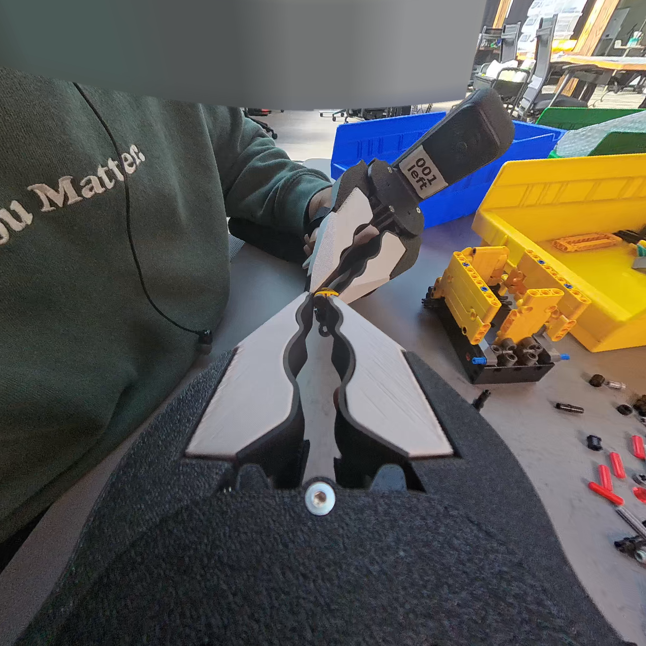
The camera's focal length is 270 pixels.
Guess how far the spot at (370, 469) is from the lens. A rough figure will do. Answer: 7 centimetres
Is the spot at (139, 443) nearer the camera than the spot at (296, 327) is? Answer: Yep
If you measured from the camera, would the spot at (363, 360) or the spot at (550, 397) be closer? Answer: The spot at (363, 360)
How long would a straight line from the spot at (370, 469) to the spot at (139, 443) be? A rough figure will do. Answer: 6 centimetres
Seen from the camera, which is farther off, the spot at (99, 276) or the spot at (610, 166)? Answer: The spot at (610, 166)
